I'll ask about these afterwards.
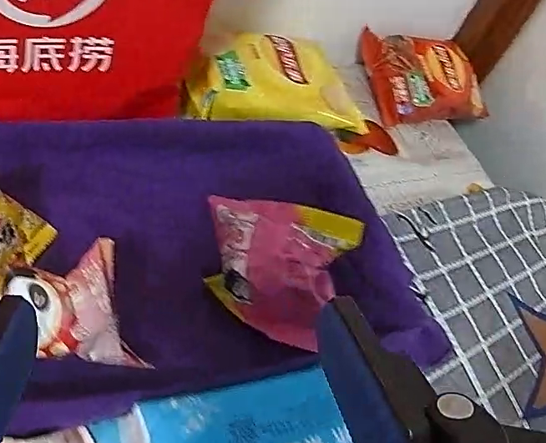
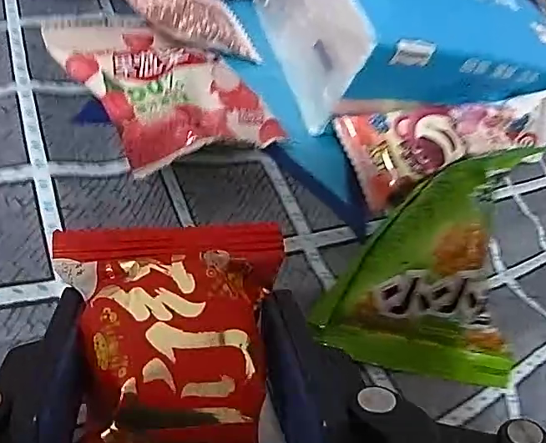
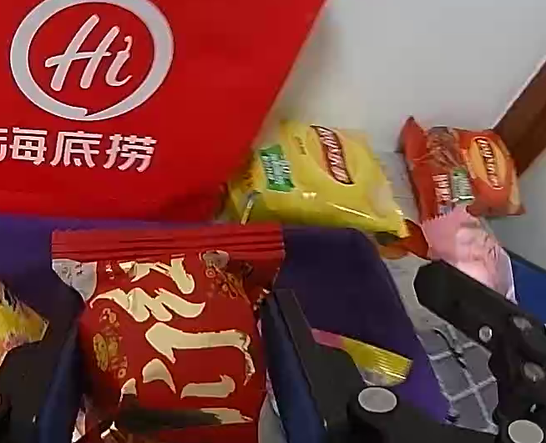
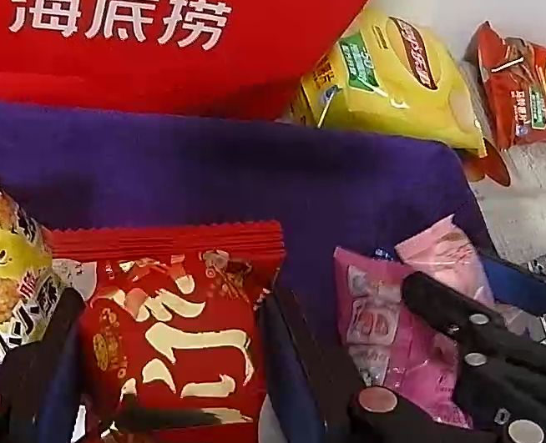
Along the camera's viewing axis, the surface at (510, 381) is 15 cm out.
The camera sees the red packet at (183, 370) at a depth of 9 cm.
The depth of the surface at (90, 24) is 20 cm.
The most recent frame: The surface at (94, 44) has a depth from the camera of 21 cm.
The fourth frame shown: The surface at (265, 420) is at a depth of 9 cm.
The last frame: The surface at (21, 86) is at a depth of 21 cm.
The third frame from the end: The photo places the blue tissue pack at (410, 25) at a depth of 18 cm.
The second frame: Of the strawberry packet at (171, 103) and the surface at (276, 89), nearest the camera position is the strawberry packet at (171, 103).
